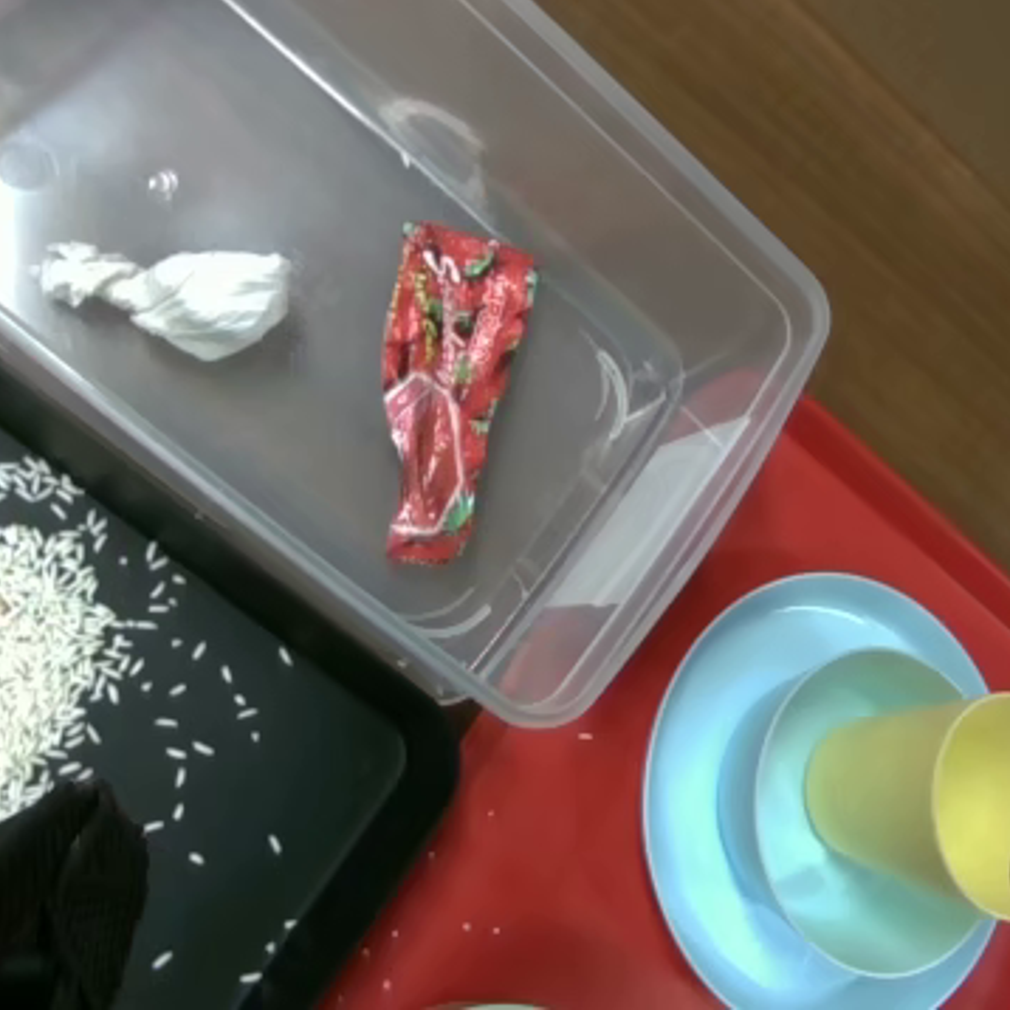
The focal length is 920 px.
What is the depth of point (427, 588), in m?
0.34
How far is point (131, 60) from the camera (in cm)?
34.4
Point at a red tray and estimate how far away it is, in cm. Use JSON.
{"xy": [526, 923], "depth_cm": 33.3}
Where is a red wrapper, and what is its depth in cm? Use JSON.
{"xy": [461, 300], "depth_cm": 35.8}
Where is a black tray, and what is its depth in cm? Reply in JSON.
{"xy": [342, 780], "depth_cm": 31.9}
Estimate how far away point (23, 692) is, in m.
0.29
